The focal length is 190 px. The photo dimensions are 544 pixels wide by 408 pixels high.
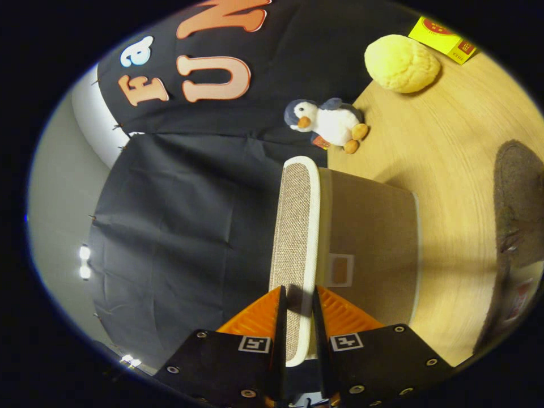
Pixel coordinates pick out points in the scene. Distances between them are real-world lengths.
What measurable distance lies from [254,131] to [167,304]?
46.43 inches

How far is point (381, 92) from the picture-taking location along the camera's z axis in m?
0.344

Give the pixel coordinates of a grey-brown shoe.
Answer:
[524,209]

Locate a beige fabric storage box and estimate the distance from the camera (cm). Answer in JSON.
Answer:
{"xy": [377, 243], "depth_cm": 17.9}

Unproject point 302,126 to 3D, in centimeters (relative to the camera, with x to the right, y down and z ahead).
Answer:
(7.4, -23.8, 44.9)

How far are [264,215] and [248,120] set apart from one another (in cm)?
56.4

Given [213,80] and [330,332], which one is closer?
[330,332]

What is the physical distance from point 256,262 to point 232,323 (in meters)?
0.789

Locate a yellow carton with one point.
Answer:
(442,38)

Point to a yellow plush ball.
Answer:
(401,63)

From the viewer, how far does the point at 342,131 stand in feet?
1.418

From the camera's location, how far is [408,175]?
0.263 metres

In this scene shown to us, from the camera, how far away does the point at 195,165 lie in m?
0.980

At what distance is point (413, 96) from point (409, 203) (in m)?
0.267

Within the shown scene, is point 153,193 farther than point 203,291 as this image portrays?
Yes

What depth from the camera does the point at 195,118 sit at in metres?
0.873

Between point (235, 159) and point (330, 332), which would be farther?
point (235, 159)

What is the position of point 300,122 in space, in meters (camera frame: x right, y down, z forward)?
(0.068, -0.245, 0.439)

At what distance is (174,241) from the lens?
0.866m

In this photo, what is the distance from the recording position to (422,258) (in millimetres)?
195

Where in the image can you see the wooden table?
(457, 170)

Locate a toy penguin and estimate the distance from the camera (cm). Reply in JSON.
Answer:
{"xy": [329, 122], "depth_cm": 42.9}

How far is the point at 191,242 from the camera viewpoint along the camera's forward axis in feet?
2.838
